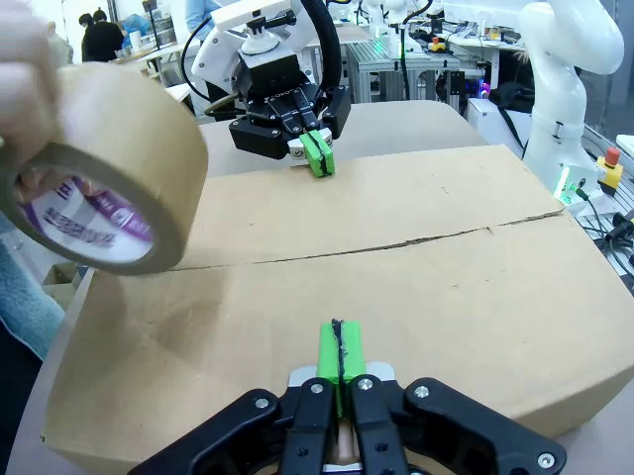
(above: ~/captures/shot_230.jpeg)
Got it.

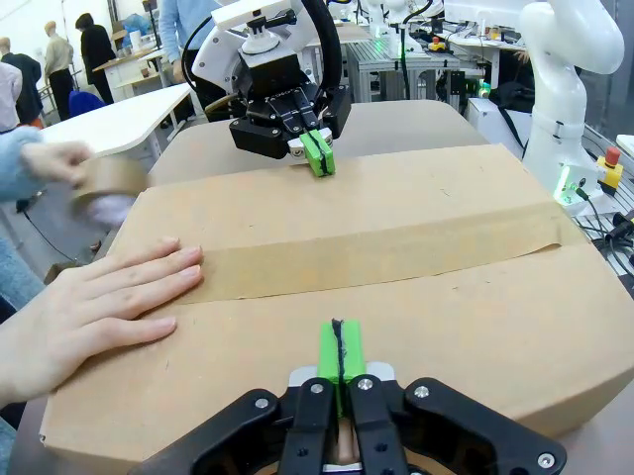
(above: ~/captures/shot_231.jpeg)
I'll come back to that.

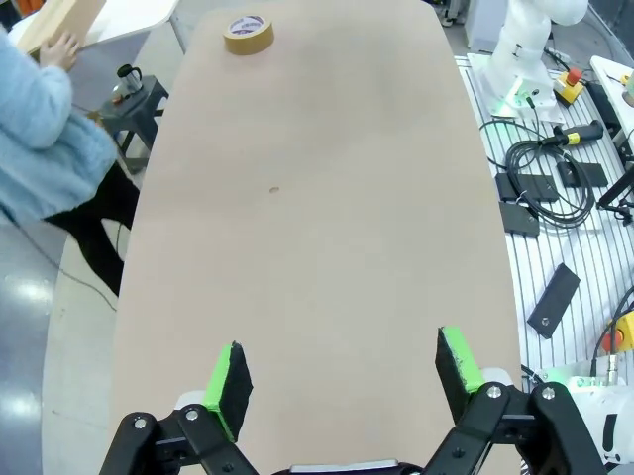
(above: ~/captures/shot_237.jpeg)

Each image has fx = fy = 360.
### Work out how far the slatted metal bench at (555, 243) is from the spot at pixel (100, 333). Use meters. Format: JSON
{"answer_m": 1.7}

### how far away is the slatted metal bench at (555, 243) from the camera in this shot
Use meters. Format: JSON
{"answer_m": 0.6}

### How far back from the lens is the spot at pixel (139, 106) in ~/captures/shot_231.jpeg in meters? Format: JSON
{"answer_m": 1.1}

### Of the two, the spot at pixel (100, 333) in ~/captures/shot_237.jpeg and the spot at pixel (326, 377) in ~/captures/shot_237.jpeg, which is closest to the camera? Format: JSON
{"answer": "spot at pixel (326, 377) in ~/captures/shot_237.jpeg"}

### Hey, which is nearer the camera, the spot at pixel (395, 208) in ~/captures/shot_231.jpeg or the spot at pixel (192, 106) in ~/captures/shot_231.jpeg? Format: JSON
{"answer": "spot at pixel (395, 208) in ~/captures/shot_231.jpeg"}

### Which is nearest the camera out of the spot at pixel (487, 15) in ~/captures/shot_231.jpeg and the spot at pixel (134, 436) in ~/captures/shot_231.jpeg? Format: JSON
{"answer": "spot at pixel (134, 436) in ~/captures/shot_231.jpeg"}

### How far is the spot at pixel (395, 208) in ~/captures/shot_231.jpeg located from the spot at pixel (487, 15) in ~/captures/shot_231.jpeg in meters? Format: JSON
{"answer_m": 2.1}

